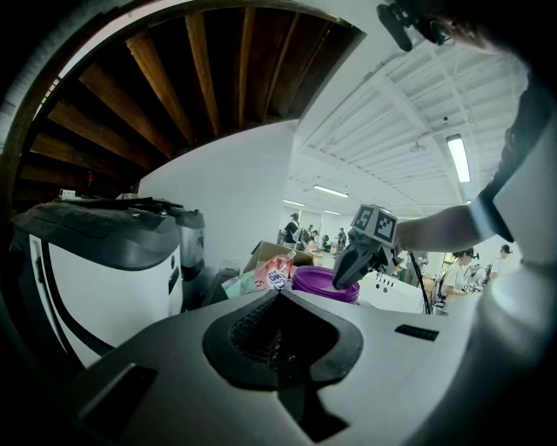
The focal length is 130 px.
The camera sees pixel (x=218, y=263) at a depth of 139.8cm.
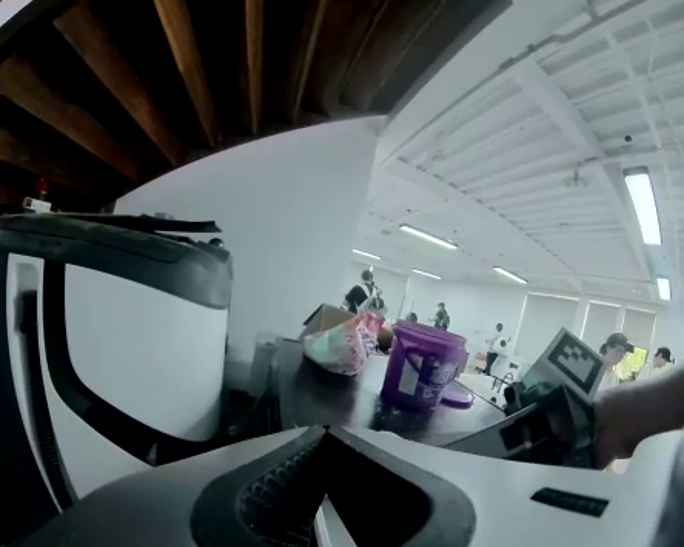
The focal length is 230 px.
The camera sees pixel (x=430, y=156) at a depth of 231.9cm.
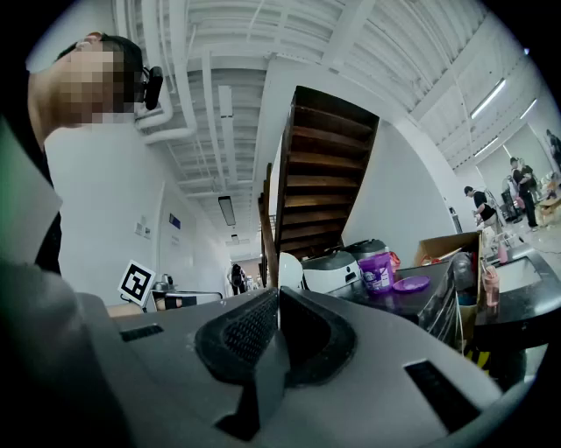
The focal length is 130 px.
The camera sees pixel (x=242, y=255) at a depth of 462.5cm.
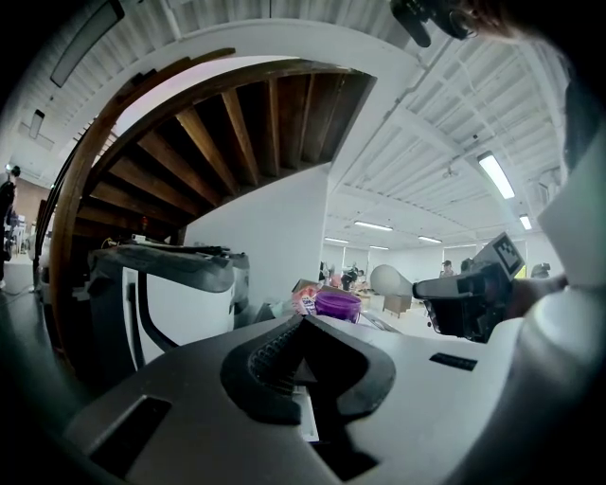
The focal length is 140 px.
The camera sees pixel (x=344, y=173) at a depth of 184.3cm.
